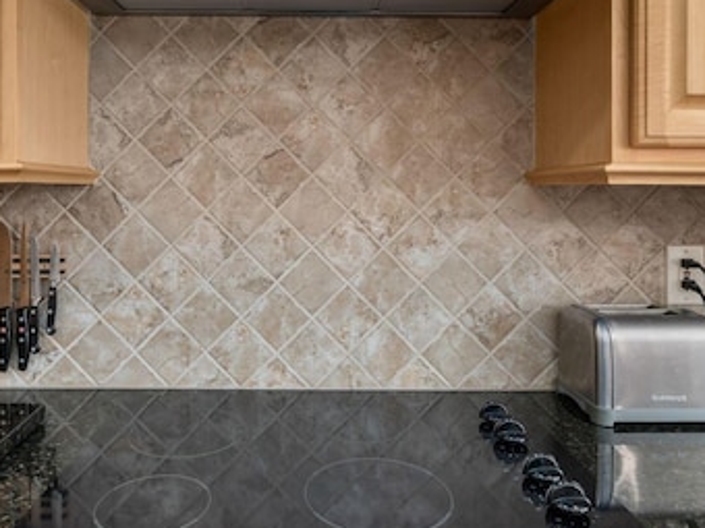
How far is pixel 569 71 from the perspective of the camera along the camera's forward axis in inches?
49.6

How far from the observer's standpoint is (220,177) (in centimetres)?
142

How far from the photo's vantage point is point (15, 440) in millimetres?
1171

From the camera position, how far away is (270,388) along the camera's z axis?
1.46 meters

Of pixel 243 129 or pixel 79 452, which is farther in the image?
pixel 243 129

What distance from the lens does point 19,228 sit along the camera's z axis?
1383 mm

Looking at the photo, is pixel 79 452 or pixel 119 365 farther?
pixel 119 365

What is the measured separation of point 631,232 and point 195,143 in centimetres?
91

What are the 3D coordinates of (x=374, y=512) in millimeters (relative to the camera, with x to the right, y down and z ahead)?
(27, 327, 974)

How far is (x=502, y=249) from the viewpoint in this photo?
147cm

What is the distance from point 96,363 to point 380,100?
0.79m

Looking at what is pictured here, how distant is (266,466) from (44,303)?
0.61m

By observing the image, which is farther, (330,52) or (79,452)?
(330,52)

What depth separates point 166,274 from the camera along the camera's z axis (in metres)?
1.43

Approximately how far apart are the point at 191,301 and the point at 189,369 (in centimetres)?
14

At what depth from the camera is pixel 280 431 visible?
1269 millimetres

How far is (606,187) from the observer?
147 cm

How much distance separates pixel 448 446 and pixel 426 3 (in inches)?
32.0

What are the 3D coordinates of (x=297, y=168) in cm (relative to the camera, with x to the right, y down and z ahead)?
(-11, -20, 143)

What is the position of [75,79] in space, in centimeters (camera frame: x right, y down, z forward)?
(-53, -35, 131)

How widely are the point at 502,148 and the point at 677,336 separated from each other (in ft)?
1.56
